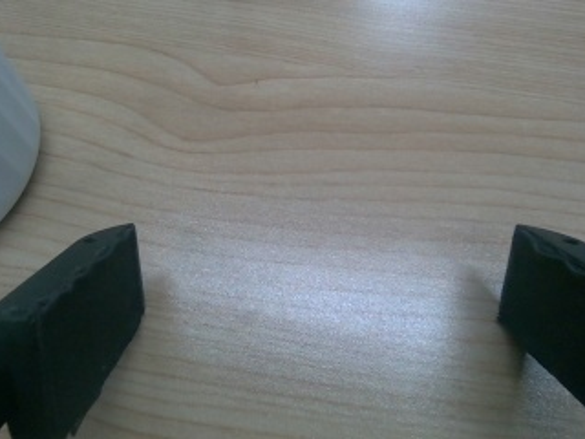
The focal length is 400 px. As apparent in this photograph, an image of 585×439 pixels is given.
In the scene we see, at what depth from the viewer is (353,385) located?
9.6 centimetres

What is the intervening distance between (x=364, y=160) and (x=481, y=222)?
39mm

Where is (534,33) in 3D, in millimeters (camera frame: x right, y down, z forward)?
(92, -71, 151)

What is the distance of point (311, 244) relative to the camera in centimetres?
11.2

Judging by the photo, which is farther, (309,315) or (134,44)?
(134,44)

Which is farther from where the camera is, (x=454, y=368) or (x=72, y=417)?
(x=454, y=368)

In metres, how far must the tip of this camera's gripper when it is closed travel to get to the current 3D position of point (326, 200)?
0.014

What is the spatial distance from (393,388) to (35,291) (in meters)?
0.079

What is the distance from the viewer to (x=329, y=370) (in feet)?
0.320

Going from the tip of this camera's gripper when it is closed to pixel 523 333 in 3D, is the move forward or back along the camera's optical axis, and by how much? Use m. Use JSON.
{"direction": "back", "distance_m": 0.028}

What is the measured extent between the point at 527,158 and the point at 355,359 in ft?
0.278

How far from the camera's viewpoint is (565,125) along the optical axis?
0.436 ft

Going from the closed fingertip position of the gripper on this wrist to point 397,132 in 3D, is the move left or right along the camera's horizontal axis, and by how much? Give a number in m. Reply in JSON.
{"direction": "right", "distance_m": 0.027}

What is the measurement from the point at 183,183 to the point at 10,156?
0.046 metres

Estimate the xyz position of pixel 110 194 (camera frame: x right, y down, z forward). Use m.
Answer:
(-0.055, -0.007, 0.118)

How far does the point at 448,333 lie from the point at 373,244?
0.030 metres

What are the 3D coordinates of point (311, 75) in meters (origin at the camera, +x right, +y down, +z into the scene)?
(0.007, -0.051, 0.140)

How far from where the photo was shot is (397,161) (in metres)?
0.125

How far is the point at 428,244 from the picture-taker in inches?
4.45

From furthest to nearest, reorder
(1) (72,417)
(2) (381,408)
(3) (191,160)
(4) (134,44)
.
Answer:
1. (4) (134,44)
2. (3) (191,160)
3. (2) (381,408)
4. (1) (72,417)

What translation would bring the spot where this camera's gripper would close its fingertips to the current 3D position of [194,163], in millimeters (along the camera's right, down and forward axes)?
(-38, -24, 11)

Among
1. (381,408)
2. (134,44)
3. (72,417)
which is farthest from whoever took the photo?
(134,44)

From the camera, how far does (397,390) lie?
0.096m

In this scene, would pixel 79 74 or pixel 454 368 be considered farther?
pixel 79 74

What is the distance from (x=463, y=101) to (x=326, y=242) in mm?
72

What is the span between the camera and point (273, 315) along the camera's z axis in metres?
0.103

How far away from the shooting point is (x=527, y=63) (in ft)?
0.475
